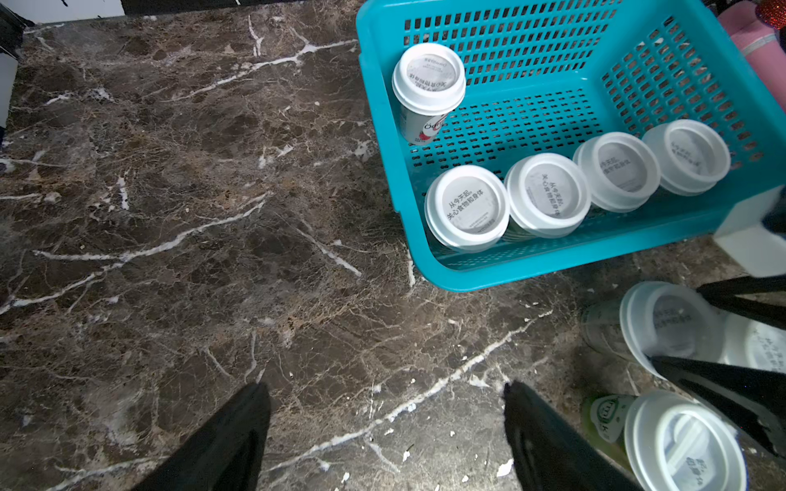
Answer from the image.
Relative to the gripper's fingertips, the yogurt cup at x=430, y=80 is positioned 44 mm to the right, 95 mm up and 247 mm forward.
